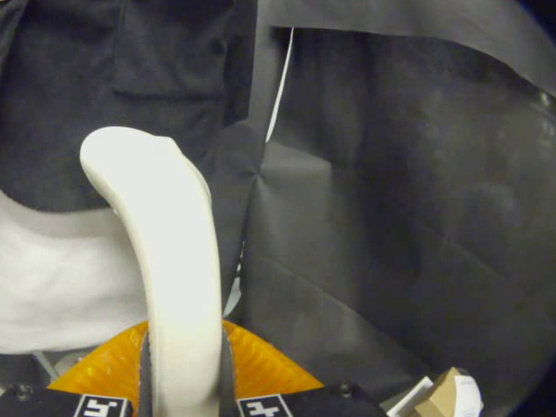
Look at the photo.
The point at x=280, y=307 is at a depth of 87.7 cm.
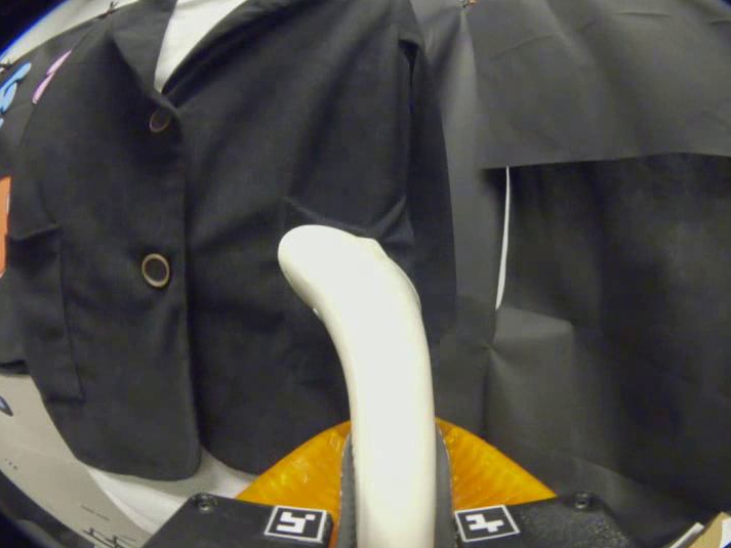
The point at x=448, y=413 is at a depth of 77.4 cm.
